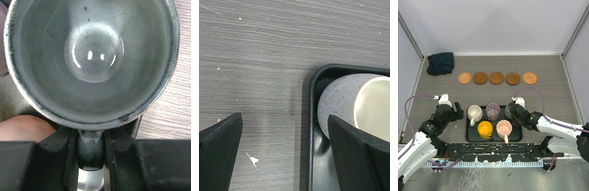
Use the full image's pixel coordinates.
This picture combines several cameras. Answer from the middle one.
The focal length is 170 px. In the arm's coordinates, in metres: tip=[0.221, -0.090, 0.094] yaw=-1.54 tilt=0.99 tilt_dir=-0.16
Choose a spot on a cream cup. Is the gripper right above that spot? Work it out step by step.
Cream cup: pixel (351, 105)
Spot straight below the gripper: (268, 114)
Offset right in the image ≈ 0.065 m
Offset up in the image ≈ 0.011 m
Image right, in the arm's axes = (cos(yaw), sin(yaw)) = (cos(-1.54), sin(-1.54)) = (0.031, -1.000)
Image up, in the arm's axes = (-sin(yaw), cos(yaw)) = (1.000, 0.031)
Move = offset right · image right + offset up · image up = 0.065 · (0.031, -1.000) + 0.011 · (1.000, 0.031) = (0.013, -0.065) m
New position = tip + move = (0.221, -0.090) + (0.013, -0.065) = (0.234, -0.155) m
Length of the move = √(0.013² + (-0.065)²) = 0.066 m
Lined up (within 0.02 m)? 0.066 ≥ 0.02, so no
